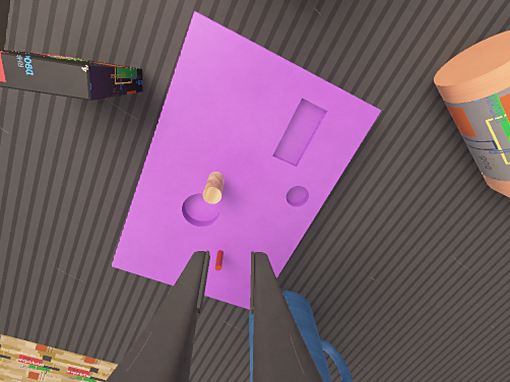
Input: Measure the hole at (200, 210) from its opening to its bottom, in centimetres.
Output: approximately 1 centimetre
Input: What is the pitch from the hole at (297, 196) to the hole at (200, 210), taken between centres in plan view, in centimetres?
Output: approximately 8 centimetres
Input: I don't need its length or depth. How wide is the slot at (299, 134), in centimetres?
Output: approximately 2 centimetres
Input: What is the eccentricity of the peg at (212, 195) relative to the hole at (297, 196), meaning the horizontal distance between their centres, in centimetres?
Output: approximately 6 centimetres
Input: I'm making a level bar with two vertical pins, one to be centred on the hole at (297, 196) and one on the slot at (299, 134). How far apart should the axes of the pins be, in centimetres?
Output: approximately 5 centimetres
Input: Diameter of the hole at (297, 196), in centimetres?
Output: approximately 2 centimetres
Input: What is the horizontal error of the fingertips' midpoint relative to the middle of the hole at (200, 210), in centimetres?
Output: approximately 3 centimetres
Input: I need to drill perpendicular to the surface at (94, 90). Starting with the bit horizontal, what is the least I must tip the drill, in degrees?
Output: approximately 1 degree
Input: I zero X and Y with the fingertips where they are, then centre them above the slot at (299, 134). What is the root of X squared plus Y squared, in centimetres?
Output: approximately 6 centimetres
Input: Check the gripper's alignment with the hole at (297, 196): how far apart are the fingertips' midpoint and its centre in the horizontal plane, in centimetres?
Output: approximately 5 centimetres
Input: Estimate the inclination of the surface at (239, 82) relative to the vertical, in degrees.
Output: approximately 90 degrees
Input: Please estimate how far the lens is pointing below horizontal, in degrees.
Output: approximately 66 degrees
